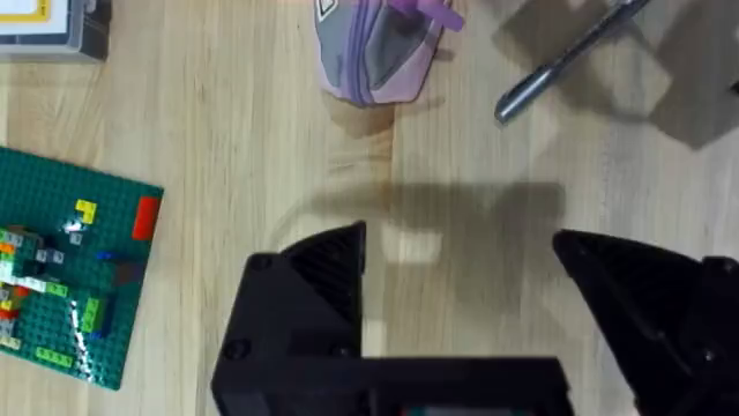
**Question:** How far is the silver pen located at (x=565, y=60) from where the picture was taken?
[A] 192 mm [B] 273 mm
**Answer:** [B]

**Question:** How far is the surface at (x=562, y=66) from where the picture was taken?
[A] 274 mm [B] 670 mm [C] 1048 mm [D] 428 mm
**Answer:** [A]

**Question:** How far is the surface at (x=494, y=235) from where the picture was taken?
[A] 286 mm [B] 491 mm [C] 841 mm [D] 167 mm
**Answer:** [A]

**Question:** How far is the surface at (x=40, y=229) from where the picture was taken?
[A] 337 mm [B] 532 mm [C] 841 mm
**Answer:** [A]

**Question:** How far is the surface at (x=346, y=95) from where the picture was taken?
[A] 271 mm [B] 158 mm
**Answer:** [A]

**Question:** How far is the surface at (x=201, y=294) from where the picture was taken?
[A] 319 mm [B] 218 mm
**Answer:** [A]

